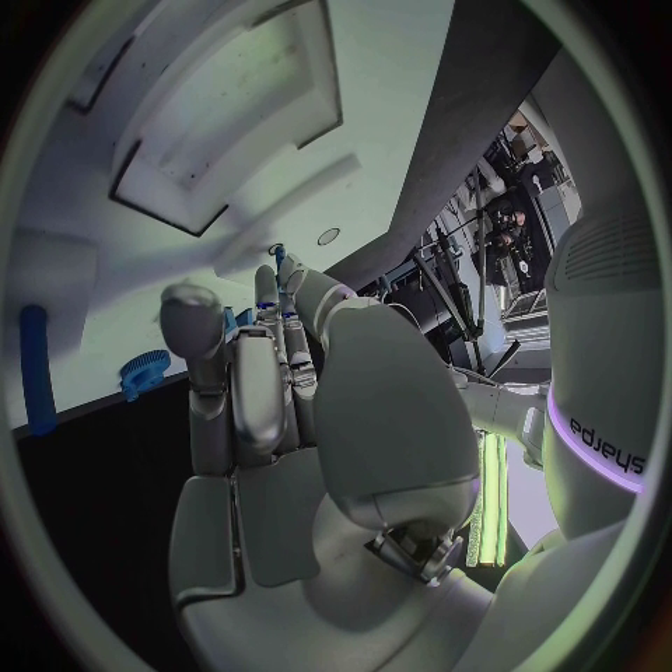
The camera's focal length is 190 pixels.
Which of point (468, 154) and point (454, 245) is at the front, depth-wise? point (468, 154)
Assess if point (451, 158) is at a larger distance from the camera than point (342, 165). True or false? true
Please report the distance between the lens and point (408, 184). approximately 15.9 cm
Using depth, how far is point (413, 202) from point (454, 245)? approximately 131.2 cm
